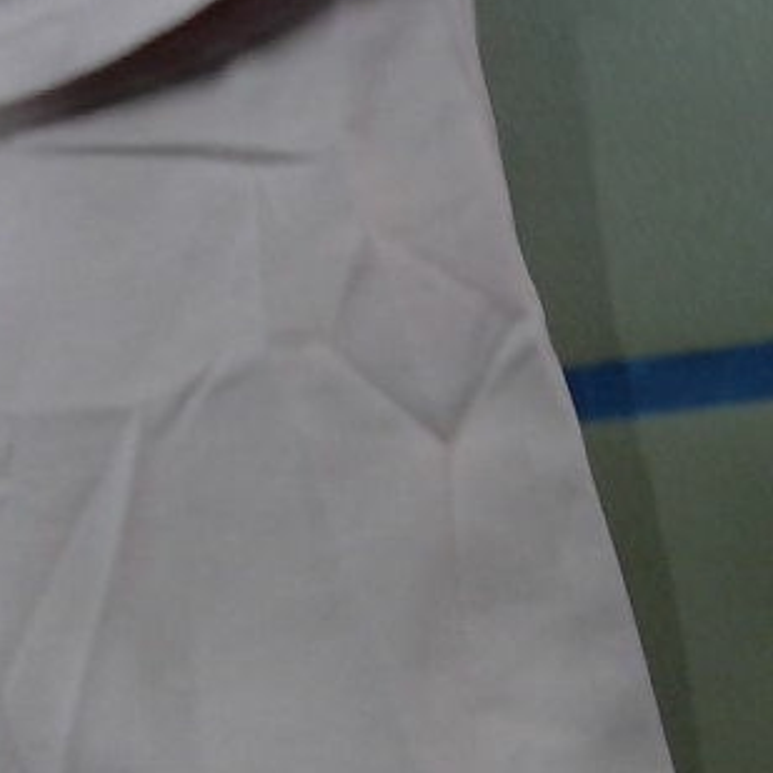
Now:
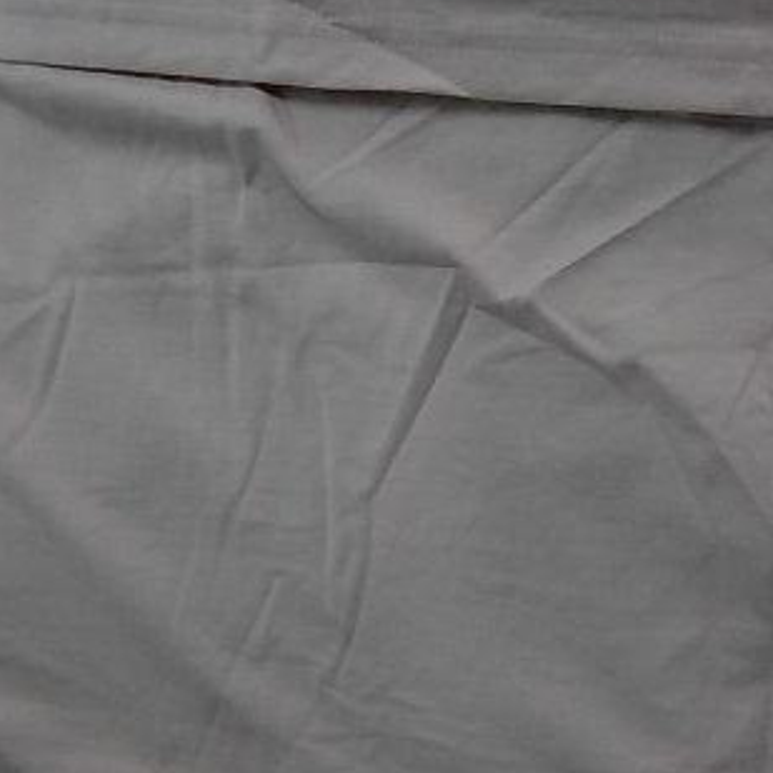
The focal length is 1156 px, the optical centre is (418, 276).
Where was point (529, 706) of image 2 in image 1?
out of view
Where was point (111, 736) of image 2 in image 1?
out of view
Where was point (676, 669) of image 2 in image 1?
out of view
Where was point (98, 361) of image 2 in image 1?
out of view
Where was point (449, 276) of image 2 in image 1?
out of view
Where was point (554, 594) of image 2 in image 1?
out of view
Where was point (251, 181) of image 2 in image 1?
out of view
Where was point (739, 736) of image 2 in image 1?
out of view
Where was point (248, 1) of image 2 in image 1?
out of view
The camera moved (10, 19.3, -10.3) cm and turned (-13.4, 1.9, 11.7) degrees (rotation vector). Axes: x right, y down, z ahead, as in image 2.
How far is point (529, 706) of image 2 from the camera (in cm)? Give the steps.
Same point in image 1: out of view, so can't triangulate
Estimated depth: about 33.1 cm
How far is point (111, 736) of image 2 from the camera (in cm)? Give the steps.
Same point in image 1: out of view, so can't triangulate
Estimated depth: about 36.2 cm
